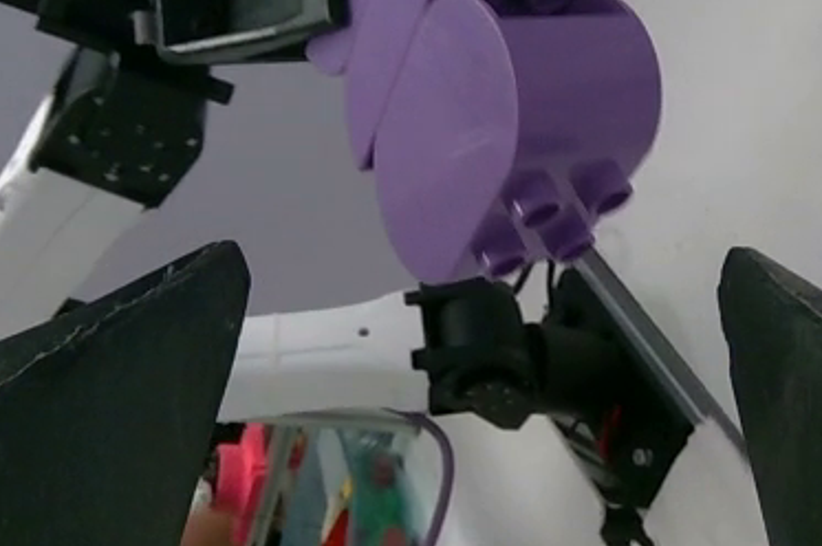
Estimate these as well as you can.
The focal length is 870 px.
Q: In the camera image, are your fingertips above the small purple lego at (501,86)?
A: No
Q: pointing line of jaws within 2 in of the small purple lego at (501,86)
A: Yes
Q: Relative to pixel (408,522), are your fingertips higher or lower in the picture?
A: Higher
